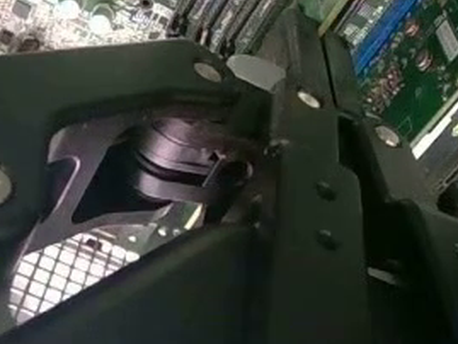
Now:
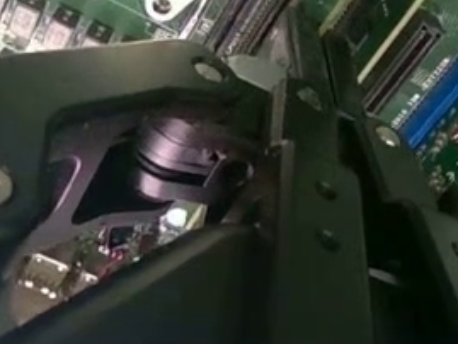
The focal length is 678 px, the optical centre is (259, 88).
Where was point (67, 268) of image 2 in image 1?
hidden
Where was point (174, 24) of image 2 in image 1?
out of view
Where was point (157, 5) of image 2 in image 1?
out of view
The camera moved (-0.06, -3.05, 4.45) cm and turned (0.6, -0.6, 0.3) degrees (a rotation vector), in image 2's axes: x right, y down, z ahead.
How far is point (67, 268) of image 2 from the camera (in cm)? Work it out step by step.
In image 1: hidden, so can't triangulate
Depth ~ 23.5 cm
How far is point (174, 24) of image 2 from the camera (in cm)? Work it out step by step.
In image 1: out of view, so can't triangulate
Depth ~ 19.8 cm
